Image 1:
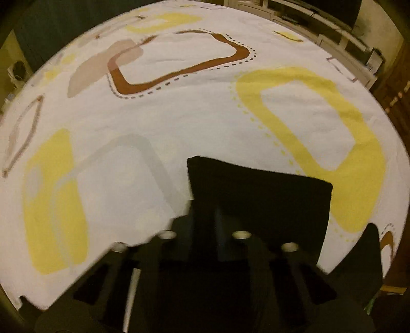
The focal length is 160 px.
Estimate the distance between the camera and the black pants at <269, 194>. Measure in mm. 110 mm.
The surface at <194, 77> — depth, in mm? 165 mm.
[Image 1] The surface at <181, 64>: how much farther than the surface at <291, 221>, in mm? 78 mm.
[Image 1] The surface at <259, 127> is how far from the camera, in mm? 133 mm.
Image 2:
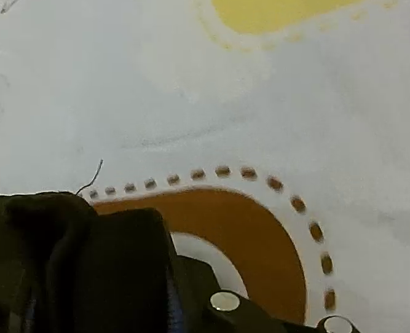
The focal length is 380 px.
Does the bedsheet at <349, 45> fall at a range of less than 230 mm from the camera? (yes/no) Yes.
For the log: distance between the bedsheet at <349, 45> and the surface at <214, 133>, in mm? 66 mm.
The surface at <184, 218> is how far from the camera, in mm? 152 mm.
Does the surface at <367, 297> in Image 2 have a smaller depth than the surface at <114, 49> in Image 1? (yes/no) Yes.
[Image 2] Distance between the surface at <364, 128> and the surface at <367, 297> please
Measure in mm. 53 mm.
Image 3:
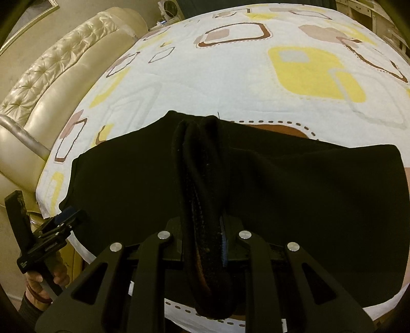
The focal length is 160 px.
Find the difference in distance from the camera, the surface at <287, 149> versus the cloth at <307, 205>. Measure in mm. 36 mm.
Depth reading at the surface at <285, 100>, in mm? 194 mm.
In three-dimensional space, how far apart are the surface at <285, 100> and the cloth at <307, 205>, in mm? 154 mm.
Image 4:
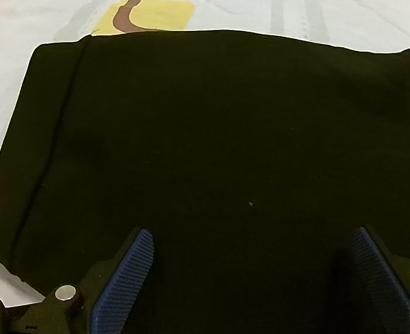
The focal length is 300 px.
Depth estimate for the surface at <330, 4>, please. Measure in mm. 278 mm.
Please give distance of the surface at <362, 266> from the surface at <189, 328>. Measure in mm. 73 mm.
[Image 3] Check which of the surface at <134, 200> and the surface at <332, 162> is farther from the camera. The surface at <134, 200>.
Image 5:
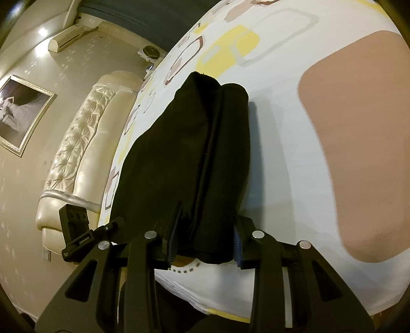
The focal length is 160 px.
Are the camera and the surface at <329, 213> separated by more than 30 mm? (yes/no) Yes.
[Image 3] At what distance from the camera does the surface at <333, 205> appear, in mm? 105 mm.
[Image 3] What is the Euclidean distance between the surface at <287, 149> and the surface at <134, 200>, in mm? 195 mm.
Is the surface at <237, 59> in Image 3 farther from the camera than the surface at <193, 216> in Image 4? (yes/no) Yes.
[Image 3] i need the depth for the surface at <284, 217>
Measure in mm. 116 mm.
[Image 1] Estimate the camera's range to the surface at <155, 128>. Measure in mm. 140 mm.
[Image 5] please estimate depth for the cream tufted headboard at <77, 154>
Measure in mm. 988 mm.
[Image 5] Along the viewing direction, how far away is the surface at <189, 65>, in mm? 431 mm.
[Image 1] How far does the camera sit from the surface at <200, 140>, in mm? 132 mm.
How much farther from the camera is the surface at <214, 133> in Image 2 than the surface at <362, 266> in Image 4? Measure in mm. 61 mm.
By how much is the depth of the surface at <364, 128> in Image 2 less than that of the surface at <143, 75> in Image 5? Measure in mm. 1906 mm.
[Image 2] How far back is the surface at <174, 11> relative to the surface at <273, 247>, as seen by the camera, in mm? 82 mm.
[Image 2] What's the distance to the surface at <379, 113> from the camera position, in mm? 116 mm.
